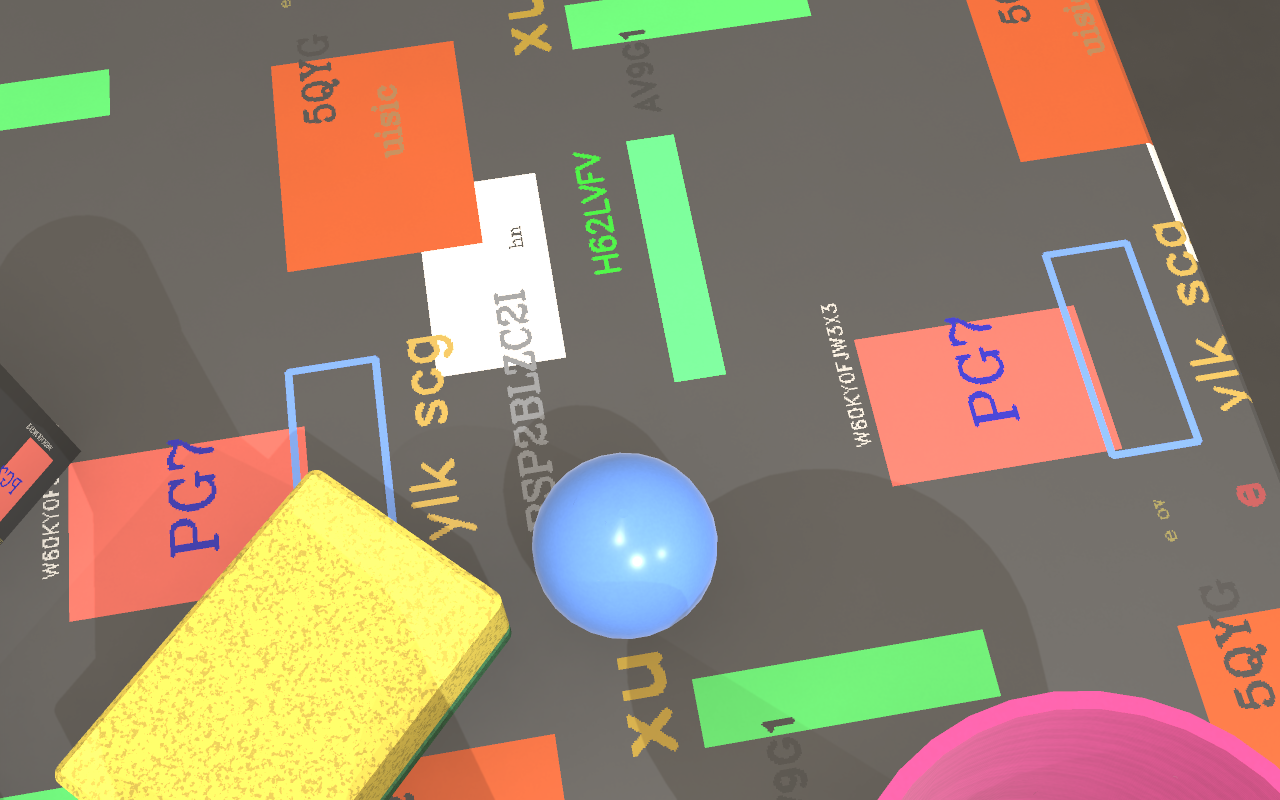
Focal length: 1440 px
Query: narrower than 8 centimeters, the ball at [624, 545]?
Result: Yes
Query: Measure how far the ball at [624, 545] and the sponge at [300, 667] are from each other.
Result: 7.6 centimeters
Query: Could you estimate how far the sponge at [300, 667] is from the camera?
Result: 31.4 centimeters
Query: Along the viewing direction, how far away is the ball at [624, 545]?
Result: 31.2 centimeters
